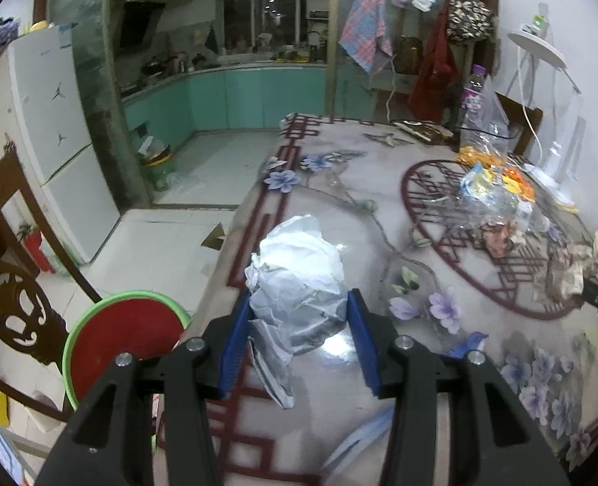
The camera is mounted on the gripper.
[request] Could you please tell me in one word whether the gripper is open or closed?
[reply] Open
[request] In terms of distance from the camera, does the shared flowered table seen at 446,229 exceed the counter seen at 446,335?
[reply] Yes
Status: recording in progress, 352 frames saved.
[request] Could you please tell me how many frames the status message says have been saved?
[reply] The status message says 352 frames have been saved.
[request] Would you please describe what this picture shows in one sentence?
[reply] A gripper holds its two fingers around a crumpled white item above a flower-patterned table, with a kitchen with turquoise cabinets in the background.
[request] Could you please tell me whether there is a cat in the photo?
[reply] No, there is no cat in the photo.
